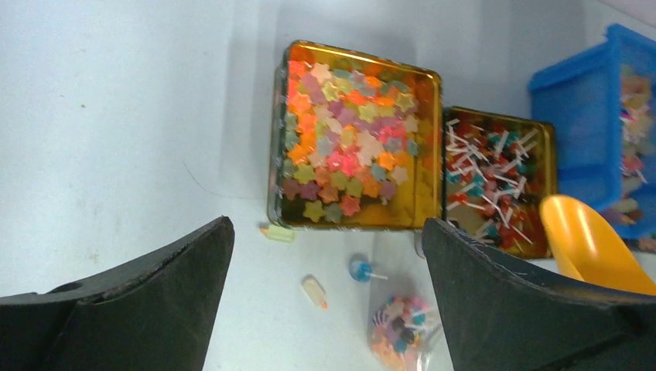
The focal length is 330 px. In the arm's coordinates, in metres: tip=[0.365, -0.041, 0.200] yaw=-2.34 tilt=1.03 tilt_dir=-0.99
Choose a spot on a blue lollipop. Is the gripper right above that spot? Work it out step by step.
Blue lollipop: at (360, 270)
Going straight down, the gripper lands at: (260, 224)
Gap right in the picture ≈ 0.108 m
Gap up in the picture ≈ -0.048 m
Picture right, in the arm's axes = (cos(yaw), sin(yaw)) = (cos(-2.34), sin(-2.34)) = (-0.696, -0.718)
Picture up, in the arm's axes = (-sin(yaw), cos(yaw)) = (0.718, -0.696)
Move = gap right * picture right + gap up * picture up = 0.108 * (-0.696, -0.718) + (-0.048) * (0.718, -0.696) = (-0.110, -0.044) m
Target = tip + move = (0.365, -0.041) + (-0.110, -0.044) = (0.255, -0.085) m
Distance to move = sqrt((-0.110)^2 + (-0.044)^2) = 0.118 m
Lined up (within 0.02 m)? 0.118 >= 0.02, so no
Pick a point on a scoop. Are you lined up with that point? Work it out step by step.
Scoop: at (595, 260)
Going straight down, the gripper lands at: (260, 224)
Gap right in the picture ≈ 0.228 m
Gap up in the picture ≈ -0.027 m
Picture right, in the arm's axes = (cos(yaw), sin(yaw)) = (cos(-2.34), sin(-2.34)) = (-0.696, -0.718)
Picture up, in the arm's axes = (-sin(yaw), cos(yaw)) = (0.718, -0.696)
Move = gap right * picture right + gap up * picture up = 0.228 * (-0.696, -0.718) + (-0.027) * (0.718, -0.696) = (-0.178, -0.145) m
Target = tip + move = (0.365, -0.041) + (-0.178, -0.145) = (0.187, -0.186) m
Distance to move = sqrt((-0.178)^2 + (-0.145)^2) = 0.230 m
Lined up (within 0.02 m)? 0.230 >= 0.02, so no
